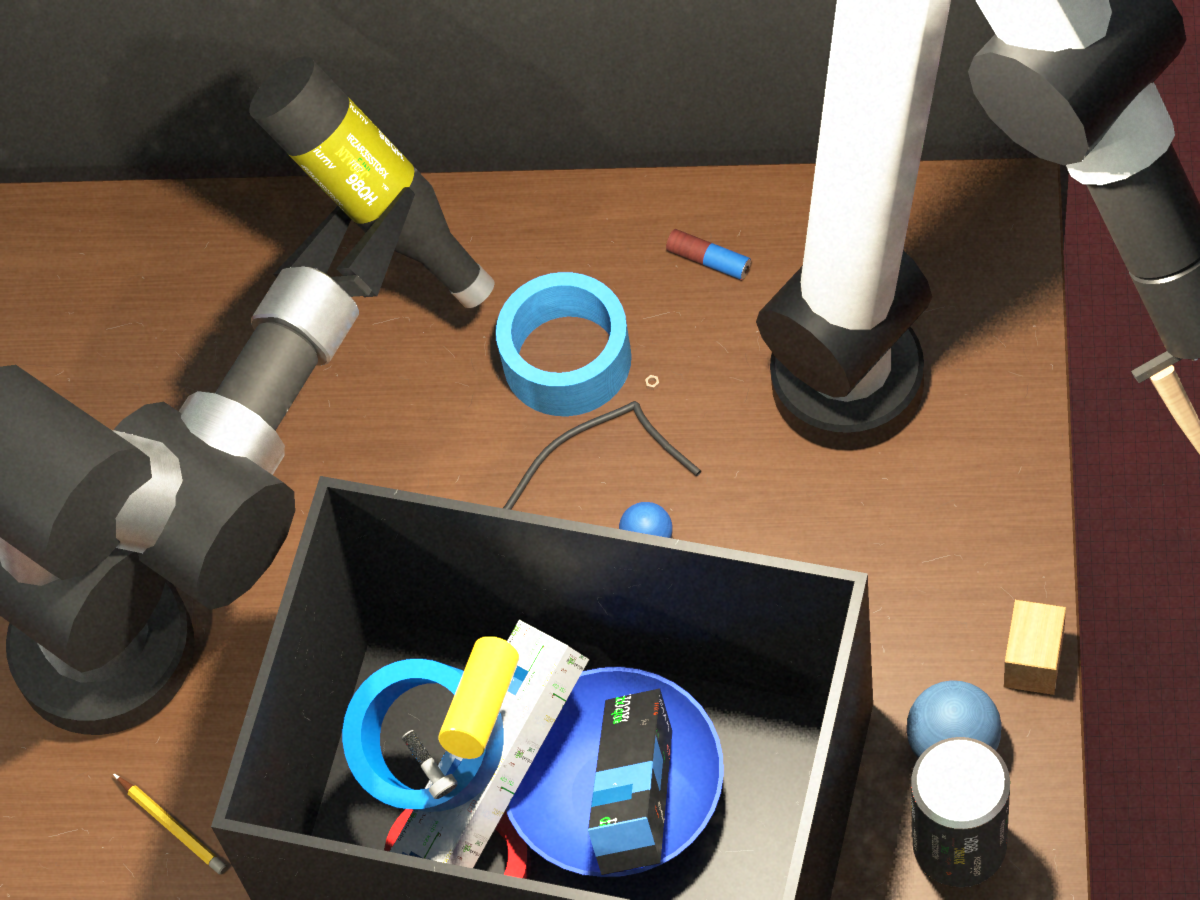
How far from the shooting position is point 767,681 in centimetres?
235.0

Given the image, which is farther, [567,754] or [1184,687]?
[1184,687]

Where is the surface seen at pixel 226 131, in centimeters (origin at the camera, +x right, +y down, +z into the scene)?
(-29.7, -25.3, 260.2)

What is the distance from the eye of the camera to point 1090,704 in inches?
120.84

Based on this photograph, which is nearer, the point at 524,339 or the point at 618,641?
the point at 618,641

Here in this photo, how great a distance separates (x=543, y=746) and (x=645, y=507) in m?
0.195

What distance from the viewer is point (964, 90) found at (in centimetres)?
252.0

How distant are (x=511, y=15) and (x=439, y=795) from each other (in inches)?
24.11

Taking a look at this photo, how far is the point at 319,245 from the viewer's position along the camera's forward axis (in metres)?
2.407

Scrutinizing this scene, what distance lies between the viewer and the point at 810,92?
252.9 cm

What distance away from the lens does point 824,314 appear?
7.625 ft

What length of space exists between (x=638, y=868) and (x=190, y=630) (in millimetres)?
390

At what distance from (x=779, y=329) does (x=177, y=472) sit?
447mm

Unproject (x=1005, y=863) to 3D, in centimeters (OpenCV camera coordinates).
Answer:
(28.4, 28.9, 229.4)

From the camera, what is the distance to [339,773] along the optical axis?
2.368m

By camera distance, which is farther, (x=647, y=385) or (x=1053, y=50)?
(x=647, y=385)

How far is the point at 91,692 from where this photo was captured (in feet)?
7.811
